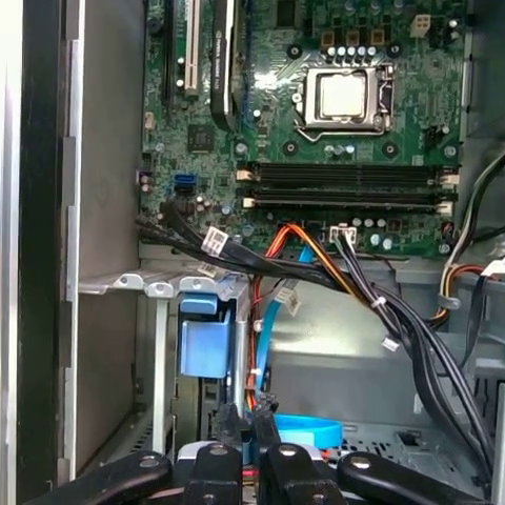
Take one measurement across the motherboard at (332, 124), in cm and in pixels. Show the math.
Physical span ~ 24.1 cm
Endpoints: (144, 118), (460, 129)
Span in pixels = sqrt((460 - 144)**2 + (129 - 118)**2) = 316 px
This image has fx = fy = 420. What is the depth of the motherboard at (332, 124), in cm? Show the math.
Distance from the camera = focal length * physical span / span in pixels = 420 * 24.1 / 316 = 32.0 cm
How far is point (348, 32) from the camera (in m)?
0.310
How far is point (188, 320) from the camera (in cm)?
20.0
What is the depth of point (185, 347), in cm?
19.9
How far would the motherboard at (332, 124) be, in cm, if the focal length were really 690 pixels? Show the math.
Distance from the camera = focal length * physical span / span in pixels = 690 * 24.1 / 316 = 52.6 cm
